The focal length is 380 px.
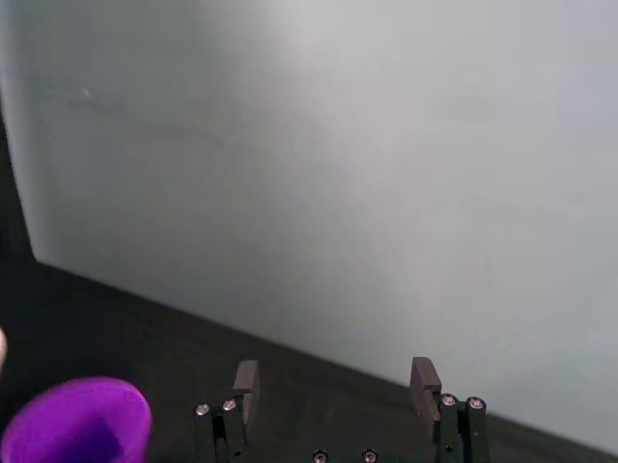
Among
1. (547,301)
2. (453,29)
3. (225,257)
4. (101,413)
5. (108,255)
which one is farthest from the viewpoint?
(108,255)

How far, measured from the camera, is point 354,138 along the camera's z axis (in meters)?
0.624

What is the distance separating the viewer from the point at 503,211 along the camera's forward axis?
23.64 inches

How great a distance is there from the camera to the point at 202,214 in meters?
0.744

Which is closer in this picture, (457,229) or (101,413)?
(101,413)

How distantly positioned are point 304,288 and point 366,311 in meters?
0.125

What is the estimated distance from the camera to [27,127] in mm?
795

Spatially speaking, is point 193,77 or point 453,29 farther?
point 193,77

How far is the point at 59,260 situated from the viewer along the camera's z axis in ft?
2.919

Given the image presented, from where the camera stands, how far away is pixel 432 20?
545 mm

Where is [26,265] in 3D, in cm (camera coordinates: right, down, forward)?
(-34.6, 4.2, 46.3)

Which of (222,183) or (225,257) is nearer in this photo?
(222,183)

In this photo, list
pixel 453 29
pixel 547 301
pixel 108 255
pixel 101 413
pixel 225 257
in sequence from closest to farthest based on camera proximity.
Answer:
pixel 101 413 → pixel 453 29 → pixel 547 301 → pixel 225 257 → pixel 108 255

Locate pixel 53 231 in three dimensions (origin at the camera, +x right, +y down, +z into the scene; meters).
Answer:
(-0.585, -0.002, 0.865)

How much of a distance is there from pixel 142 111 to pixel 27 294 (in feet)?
1.381

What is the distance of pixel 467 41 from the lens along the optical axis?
541 millimetres

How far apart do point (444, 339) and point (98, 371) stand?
0.571 metres

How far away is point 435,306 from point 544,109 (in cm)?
35.8

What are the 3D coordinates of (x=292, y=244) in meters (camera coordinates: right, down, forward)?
(-0.031, 0.024, 0.714)

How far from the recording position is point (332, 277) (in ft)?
2.343

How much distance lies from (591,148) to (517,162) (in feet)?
0.317

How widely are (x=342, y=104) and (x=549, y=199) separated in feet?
1.158

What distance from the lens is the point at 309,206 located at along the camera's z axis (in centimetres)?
68.1
